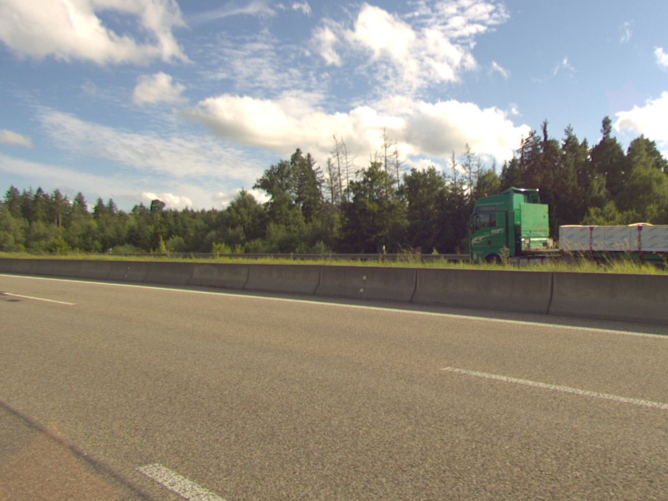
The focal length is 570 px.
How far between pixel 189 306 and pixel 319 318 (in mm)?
4358

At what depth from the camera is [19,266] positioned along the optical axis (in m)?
35.4

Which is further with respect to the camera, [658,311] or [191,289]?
[191,289]

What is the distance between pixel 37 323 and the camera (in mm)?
11972

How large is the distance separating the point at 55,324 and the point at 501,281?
343 inches

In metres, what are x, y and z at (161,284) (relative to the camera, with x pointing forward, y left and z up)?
(22.43, 6.36, -1.22)

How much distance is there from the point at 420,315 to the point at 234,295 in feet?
24.6

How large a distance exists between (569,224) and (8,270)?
32514 millimetres

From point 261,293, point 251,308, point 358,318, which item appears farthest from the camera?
point 261,293

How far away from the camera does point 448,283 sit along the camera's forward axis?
12536 millimetres

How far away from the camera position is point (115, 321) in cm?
1176

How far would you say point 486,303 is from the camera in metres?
11.6

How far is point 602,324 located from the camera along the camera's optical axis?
9.23 metres

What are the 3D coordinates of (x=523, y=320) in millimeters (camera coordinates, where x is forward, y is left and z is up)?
(9993, -3450, -1237)

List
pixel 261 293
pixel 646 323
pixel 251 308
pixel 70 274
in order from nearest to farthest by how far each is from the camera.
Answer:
pixel 646 323 → pixel 251 308 → pixel 261 293 → pixel 70 274

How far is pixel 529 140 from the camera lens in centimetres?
7667

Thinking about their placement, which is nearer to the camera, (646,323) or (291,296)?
(646,323)

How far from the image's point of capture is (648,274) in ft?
31.2

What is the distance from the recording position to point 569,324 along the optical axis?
30.6 feet

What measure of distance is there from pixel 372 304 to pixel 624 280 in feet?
18.8

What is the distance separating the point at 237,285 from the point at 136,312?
18.7 feet

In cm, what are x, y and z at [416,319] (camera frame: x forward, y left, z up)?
(1057, -157, -126)

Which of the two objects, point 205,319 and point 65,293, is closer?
point 205,319
